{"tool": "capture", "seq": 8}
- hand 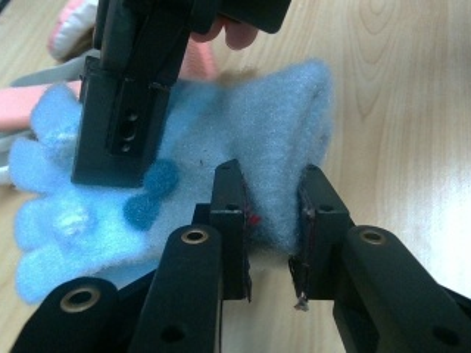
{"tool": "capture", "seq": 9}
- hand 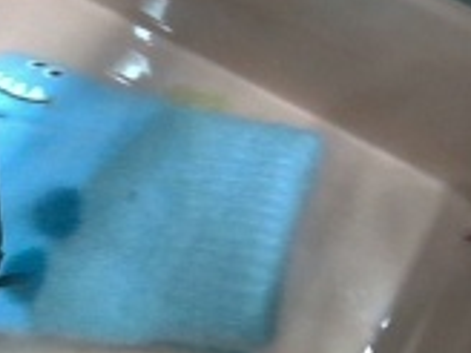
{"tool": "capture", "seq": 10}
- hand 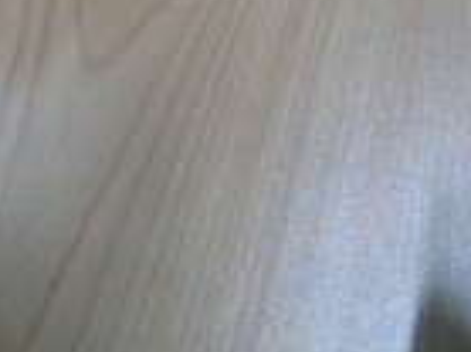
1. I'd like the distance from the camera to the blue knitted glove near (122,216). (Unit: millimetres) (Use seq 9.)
155 millimetres.
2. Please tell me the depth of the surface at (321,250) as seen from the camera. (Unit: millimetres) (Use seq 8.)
74 millimetres.
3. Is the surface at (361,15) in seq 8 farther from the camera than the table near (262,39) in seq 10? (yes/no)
Yes.
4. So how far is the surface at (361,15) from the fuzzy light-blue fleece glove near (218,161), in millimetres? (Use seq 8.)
215 millimetres.
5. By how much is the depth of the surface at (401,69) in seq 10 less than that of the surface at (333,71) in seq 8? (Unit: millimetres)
97 millimetres.
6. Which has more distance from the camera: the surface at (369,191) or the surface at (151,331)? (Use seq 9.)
The surface at (369,191).
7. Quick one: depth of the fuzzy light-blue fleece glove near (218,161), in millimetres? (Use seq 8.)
97 millimetres.
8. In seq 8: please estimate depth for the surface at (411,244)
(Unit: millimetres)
161 millimetres.
